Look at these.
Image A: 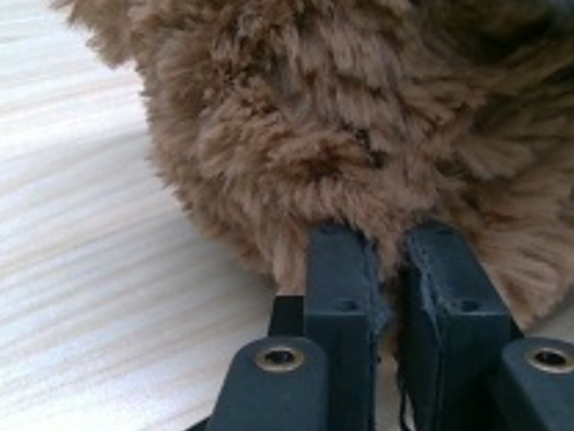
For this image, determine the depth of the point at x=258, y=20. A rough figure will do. About 10 cm from the camera.
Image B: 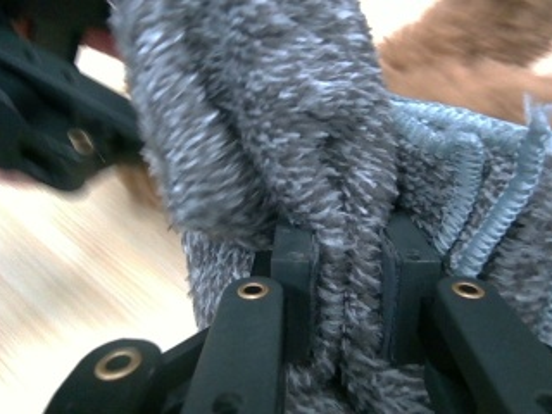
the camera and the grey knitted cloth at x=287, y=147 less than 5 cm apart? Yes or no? no
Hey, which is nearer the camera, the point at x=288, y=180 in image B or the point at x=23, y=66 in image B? Looks like the point at x=288, y=180 in image B.
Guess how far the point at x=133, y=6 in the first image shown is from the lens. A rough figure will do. About 12 cm.
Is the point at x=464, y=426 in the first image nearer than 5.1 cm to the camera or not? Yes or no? no
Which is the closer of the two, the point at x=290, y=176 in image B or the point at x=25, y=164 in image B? I'd say the point at x=290, y=176 in image B.
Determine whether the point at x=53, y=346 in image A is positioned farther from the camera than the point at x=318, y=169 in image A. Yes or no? yes
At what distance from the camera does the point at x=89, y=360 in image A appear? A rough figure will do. Roughly 15 cm from the viewpoint.
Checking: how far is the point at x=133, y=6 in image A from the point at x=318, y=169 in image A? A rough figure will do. They're about 5 cm apart.
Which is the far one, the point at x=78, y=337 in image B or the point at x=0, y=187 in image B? The more distant is the point at x=0, y=187 in image B.
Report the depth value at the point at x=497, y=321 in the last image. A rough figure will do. Roughly 6 cm from the viewpoint.
